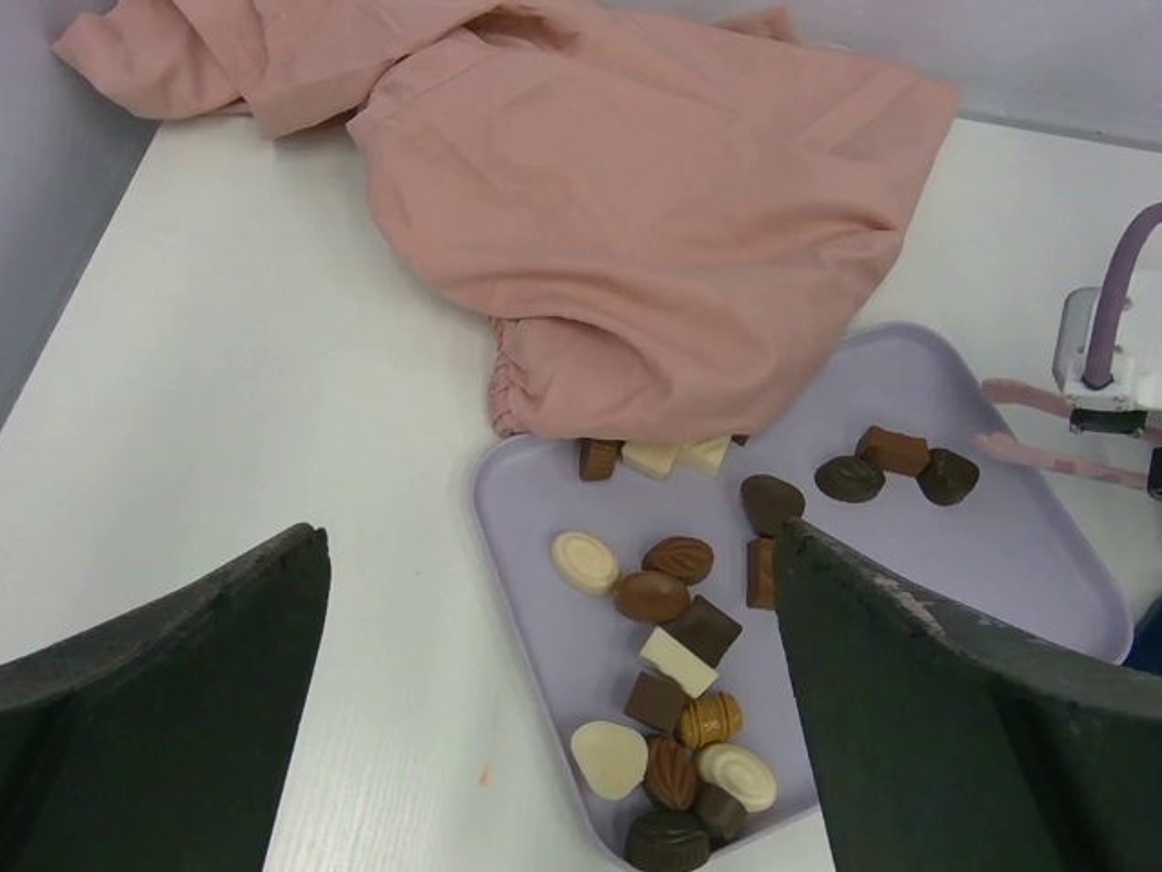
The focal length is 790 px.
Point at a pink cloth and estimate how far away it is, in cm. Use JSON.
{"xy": [650, 171], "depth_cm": 45.8}
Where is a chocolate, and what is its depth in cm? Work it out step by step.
Position in the image: (848, 480)
Edge pixels: (816, 479), (885, 479)
Apparent span = 885 - 816 = 69 px
Physical span ~ 3.7 cm
Depth = focal length * physical span / apparent span = 790 * 3.7 / 69 = 42.4 cm
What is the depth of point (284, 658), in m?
0.122
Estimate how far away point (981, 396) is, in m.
0.452
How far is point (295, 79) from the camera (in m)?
0.470
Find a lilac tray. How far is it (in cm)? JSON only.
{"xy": [997, 553], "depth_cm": 42.4}
